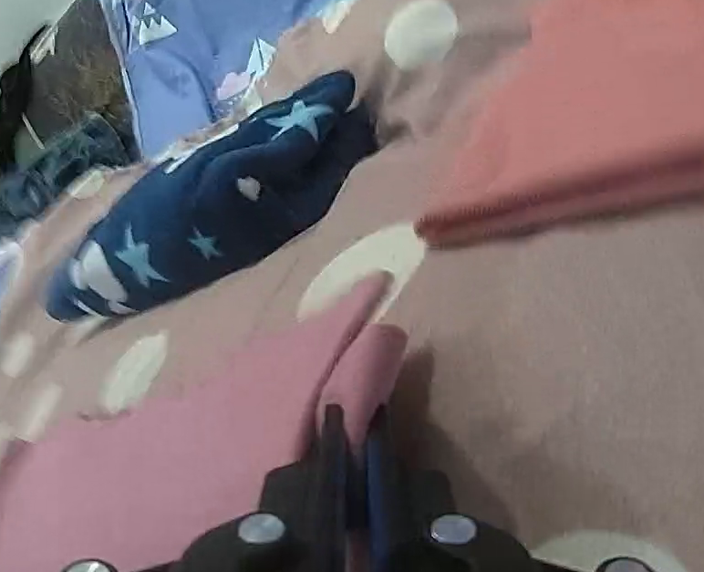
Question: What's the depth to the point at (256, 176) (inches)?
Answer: 14.7

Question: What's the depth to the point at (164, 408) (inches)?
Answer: 11.4

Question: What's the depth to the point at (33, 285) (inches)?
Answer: 30.3

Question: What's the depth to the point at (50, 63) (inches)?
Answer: 46.4

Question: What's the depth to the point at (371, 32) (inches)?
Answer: 19.2

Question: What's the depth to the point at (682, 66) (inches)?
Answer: 7.3

